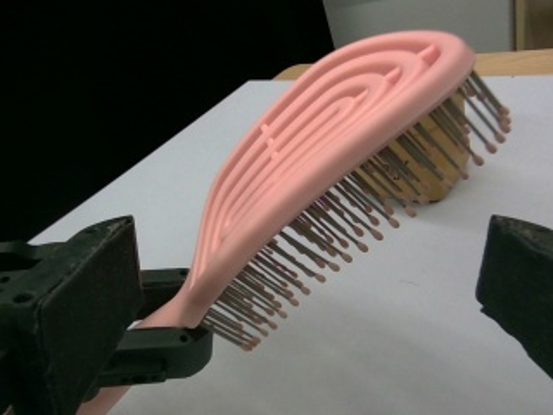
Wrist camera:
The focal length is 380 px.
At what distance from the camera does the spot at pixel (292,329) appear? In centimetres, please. 22.9 centimetres.
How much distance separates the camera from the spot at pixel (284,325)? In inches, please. 9.2 inches.
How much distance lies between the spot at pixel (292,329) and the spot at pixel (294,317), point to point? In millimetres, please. 9 millimetres.
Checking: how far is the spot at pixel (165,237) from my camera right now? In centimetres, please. 36.3 centimetres.
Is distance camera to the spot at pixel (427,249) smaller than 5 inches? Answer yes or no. No.
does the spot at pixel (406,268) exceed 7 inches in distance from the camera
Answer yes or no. Yes.
